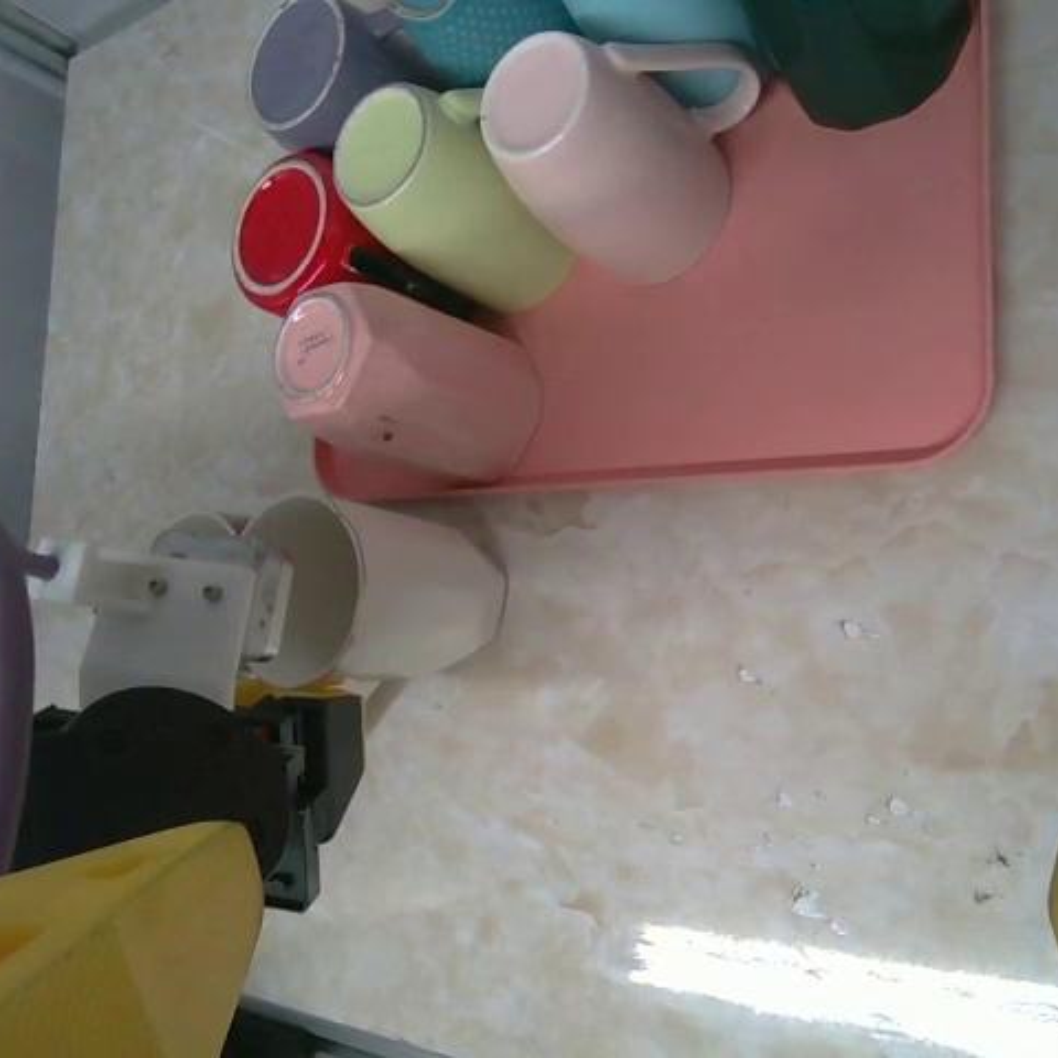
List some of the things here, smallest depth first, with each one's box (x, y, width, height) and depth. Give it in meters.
dark green mug: [745, 0, 227, 130], 0.342 m
pink mug: [481, 33, 279, 251], 0.357 m
light green mug: [335, 84, 240, 229], 0.365 m
pink mug: [273, 284, 269, 199], 0.368 m
pink tray: [315, 4, 679, 496], 0.376 m
red mug: [231, 152, 245, 165], 0.425 m
purple mug: [247, 0, 174, 152], 0.431 m

